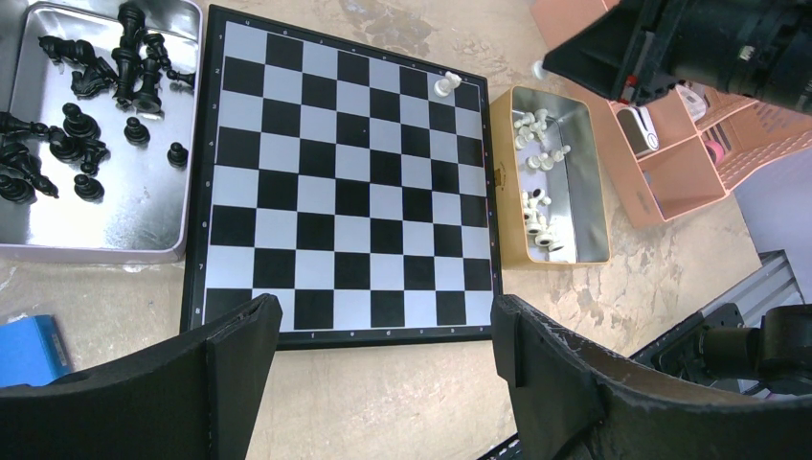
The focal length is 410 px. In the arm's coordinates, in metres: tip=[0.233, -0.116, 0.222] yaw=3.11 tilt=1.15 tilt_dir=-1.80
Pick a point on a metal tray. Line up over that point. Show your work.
Metal tray: at (127, 229)
Going straight down, the gripper lands at: (296, 328)
Gap right in the picture ≈ -0.124 m
Gap up in the picture ≈ 0.066 m
Picture right, in the arm's axes = (cos(yaw), sin(yaw)) = (cos(3.11), sin(3.11)) = (-1.000, 0.032)
Picture up, in the arm's axes = (-sin(yaw), cos(yaw)) = (-0.032, -1.000)
Move = gap right * picture right + gap up * picture up = -0.124 * (-1.000, 0.032) + 0.066 * (-0.032, -1.000) = (0.122, -0.070) m
Goal = tip + move = (0.233, -0.116) + (0.122, -0.070) = (0.355, -0.186) m
Distance to move = sqrt(0.122^2 + (-0.070)^2) = 0.141 m
Lined up before moving (within 0.02 m)? 0.141 >= 0.02, so no
